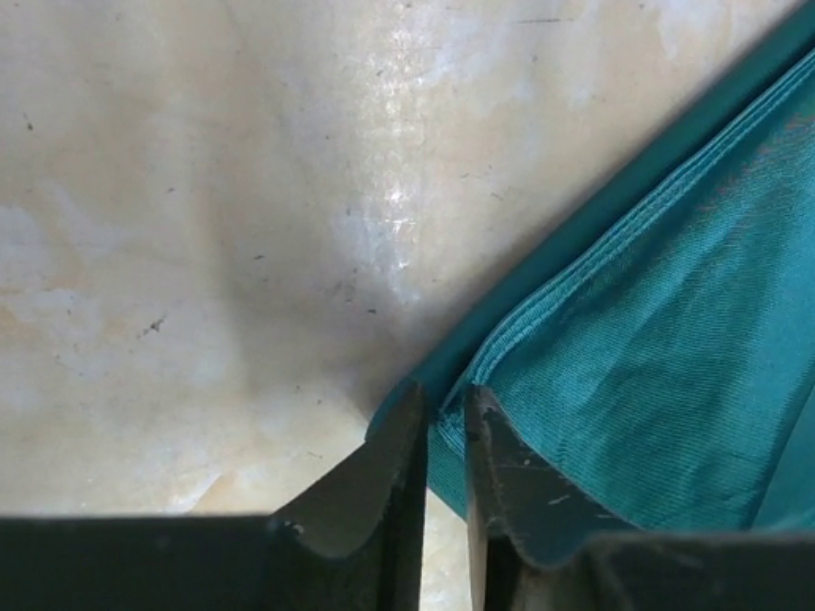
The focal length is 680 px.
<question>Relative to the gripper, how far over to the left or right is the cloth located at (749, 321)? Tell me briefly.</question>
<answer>Approximately 3.7 inches to the right.</answer>
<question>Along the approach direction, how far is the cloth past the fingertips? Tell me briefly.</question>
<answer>About 2.1 inches along the axis.</answer>
